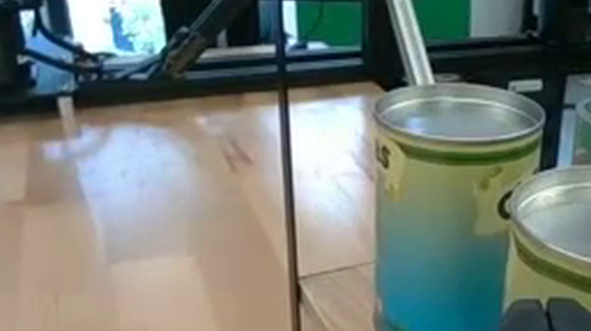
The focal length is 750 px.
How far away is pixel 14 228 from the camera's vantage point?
1.755 ft

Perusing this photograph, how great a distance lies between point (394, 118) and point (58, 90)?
503mm

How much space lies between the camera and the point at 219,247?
496 millimetres

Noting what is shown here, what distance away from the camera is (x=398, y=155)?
273 millimetres

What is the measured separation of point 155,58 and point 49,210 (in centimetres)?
27.9

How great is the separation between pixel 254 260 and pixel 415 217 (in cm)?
21.7

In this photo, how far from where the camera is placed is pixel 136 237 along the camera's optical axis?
0.513 meters

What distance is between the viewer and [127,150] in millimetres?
654

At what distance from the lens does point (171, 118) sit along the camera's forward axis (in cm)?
72.4

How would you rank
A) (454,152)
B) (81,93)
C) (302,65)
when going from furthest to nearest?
(302,65)
(81,93)
(454,152)

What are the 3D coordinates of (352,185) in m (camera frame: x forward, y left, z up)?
(0.574, -0.045, -0.015)

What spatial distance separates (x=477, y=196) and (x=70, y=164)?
17.25 inches

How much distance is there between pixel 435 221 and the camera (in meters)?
0.270

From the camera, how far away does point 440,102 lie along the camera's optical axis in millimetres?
308

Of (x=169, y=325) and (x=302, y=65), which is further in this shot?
(x=302, y=65)

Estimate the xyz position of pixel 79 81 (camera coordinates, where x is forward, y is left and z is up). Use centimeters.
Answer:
(75.8, 19.3, 7.7)

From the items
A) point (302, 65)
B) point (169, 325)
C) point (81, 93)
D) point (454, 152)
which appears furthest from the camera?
point (302, 65)

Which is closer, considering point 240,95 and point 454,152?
point 454,152

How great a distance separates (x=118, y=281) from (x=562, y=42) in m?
0.629

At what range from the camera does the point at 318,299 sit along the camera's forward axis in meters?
0.353

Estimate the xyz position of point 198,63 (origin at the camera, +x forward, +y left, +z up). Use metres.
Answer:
(0.810, 0.093, 0.104)

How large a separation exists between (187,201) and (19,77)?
0.857ft
